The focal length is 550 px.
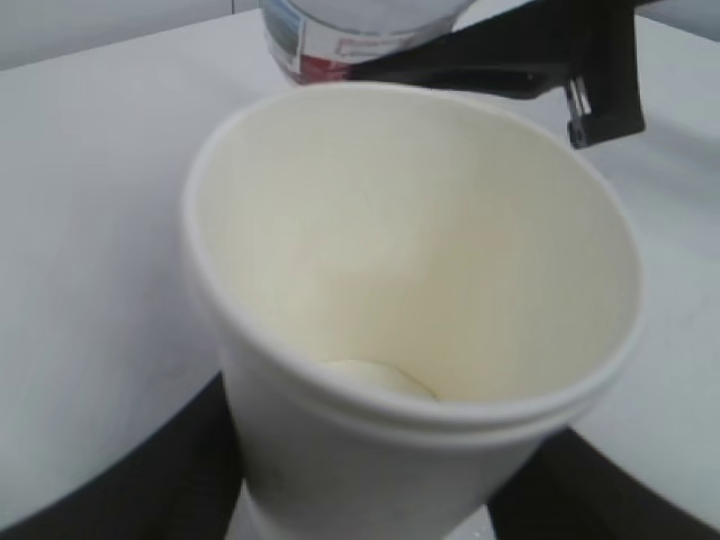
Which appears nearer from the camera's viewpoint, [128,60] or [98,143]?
[98,143]

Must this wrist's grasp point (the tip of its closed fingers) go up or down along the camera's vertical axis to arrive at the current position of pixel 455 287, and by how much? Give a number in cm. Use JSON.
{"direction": "up", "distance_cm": 2.3}

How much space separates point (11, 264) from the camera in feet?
0.76

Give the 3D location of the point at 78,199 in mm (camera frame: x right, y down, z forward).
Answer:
(-135, -25, 268)

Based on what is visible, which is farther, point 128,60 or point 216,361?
point 128,60

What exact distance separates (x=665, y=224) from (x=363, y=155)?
0.891ft

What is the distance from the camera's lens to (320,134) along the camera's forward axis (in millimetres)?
101

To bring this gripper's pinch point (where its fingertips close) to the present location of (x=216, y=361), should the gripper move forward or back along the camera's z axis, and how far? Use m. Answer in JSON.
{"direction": "forward", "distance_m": 0.086}

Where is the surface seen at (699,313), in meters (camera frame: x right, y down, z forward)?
(0.159, 0.029, 0.262)

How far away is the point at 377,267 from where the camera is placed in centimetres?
13.0

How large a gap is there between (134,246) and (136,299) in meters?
0.03

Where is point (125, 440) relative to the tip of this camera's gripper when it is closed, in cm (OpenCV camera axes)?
(-7.8, 2.9, 5.9)

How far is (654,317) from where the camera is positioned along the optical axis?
25.7 centimetres

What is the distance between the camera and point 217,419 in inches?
3.74

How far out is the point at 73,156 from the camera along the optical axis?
29.4 cm

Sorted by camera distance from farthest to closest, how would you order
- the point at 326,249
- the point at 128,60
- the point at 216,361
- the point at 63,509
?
the point at 128,60, the point at 216,361, the point at 326,249, the point at 63,509

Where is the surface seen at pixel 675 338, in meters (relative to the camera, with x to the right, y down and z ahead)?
(0.140, 0.038, 0.248)

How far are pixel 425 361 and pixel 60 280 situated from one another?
0.16m

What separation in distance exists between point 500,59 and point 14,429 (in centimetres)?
19.4

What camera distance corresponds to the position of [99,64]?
37.9 cm

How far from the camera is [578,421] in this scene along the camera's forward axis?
207mm

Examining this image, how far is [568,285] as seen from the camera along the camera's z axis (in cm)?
9.9

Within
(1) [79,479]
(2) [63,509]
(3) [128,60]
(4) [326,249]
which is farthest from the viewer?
(3) [128,60]

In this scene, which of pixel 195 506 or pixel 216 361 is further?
pixel 216 361

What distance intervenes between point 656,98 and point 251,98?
1.083 ft

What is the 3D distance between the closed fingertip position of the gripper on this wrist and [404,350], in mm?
28

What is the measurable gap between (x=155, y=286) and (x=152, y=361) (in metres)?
0.04
